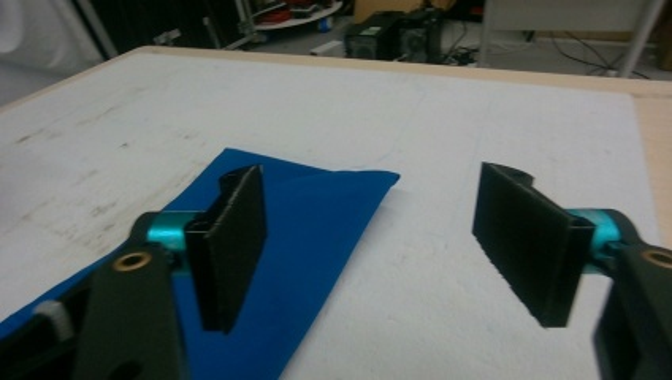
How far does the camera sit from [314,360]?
0.609ft

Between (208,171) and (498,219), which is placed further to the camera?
(208,171)

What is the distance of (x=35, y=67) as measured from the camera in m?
1.584

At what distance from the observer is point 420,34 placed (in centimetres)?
163.7

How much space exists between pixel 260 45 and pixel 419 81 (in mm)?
2266

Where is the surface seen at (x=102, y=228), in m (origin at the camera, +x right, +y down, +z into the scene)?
(-0.198, 0.033, 0.290)

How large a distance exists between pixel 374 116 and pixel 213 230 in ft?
1.044

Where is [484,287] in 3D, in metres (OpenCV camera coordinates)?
(0.089, 0.059, 0.205)

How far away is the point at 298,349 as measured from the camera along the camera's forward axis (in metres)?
0.191

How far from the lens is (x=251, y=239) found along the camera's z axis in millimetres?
93

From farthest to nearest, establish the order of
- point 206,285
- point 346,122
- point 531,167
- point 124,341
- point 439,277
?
point 346,122
point 531,167
point 439,277
point 206,285
point 124,341

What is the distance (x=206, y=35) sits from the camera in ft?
6.691

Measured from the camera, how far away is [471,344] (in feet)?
0.594

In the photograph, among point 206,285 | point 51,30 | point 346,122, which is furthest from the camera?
point 51,30

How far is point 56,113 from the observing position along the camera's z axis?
49.7cm

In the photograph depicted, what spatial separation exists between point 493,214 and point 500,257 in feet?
0.037

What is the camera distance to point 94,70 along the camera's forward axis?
0.631 m

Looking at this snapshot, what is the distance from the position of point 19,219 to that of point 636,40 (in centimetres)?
191.4

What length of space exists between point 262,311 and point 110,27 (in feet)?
6.330

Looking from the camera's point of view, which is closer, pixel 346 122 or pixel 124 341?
pixel 124 341

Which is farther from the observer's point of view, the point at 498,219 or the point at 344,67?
the point at 344,67

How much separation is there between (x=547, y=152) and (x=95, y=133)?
502mm

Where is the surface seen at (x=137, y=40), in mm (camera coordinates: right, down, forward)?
(-1001, -754, 1726)
